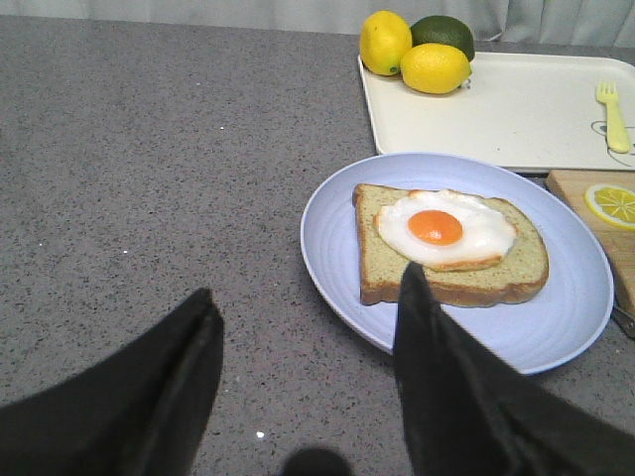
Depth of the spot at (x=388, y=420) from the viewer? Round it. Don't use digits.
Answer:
Eleven inches.
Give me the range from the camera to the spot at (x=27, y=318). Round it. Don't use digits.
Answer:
Thirteen inches.
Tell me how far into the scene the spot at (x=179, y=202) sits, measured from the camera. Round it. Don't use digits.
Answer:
Seventeen inches.
